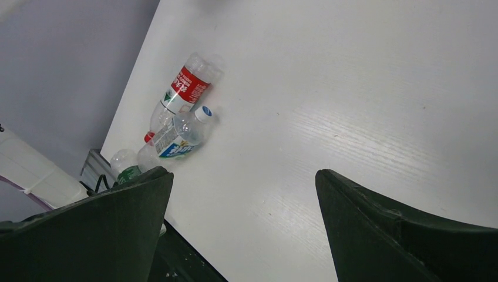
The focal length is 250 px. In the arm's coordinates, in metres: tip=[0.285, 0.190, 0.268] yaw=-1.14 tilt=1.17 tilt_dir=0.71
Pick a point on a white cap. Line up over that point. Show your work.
White cap: pixel (202, 113)
Going straight down, the gripper lands at: (344, 185)
Error right in the picture ≈ -0.236 m
Error up in the picture ≈ 0.137 m
Picture right, in the arm's axes = (cos(yaw), sin(yaw)) = (cos(-1.14), sin(-1.14)) = (0.418, -0.909)
Picture up, in the arm's axes = (-sin(yaw), cos(yaw)) = (0.909, 0.418)
Move = error right × picture right + error up × picture up = -0.236 × (0.418, -0.909) + 0.137 × (0.909, 0.418) = (0.026, 0.272) m
New position = tip + move = (0.285, 0.190) + (0.026, 0.272) = (0.311, 0.462) m
Distance to move = √(0.026² + 0.272²) = 0.273 m
Already lined up (within 0.02 m)? 0.273 ≥ 0.02, so no
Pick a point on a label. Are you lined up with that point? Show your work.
Label: pixel (184, 92)
Going straight down, the gripper lands at: (344, 185)
Error right in the picture ≈ -0.282 m
Error up in the picture ≈ 0.187 m
Picture right, in the arm's axes = (cos(yaw), sin(yaw)) = (cos(-1.14), sin(-1.14)) = (0.418, -0.909)
Picture up, in the arm's axes = (-sin(yaw), cos(yaw)) = (0.909, 0.418)
Move = error right × picture right + error up × picture up = -0.282 × (0.418, -0.909) + 0.187 × (0.909, 0.418) = (0.052, 0.335) m
New position = tip + move = (0.285, 0.190) + (0.052, 0.335) = (0.337, 0.525) m
Distance to move = √(0.052² + 0.335²) = 0.339 m
Lined up (within 0.02 m)? 0.339 ≥ 0.02, so no
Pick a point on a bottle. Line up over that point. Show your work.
Bottle: pixel (199, 71)
Going straight down, the gripper lands at: (344, 185)
Error right in the picture ≈ -0.247 m
Error up in the picture ≈ 0.225 m
Picture right, in the arm's axes = (cos(yaw), sin(yaw)) = (cos(-1.14), sin(-1.14)) = (0.418, -0.909)
Picture up, in the arm's axes = (-sin(yaw), cos(yaw)) = (0.909, 0.418)
Move = error right × picture right + error up × picture up = -0.247 × (0.418, -0.909) + 0.225 × (0.909, 0.418) = (0.101, 0.319) m
New position = tip + move = (0.285, 0.190) + (0.101, 0.319) = (0.386, 0.509) m
Distance to move = √(0.101² + 0.319²) = 0.335 m
Already lined up (within 0.02 m)? 0.335 ≥ 0.02, so no
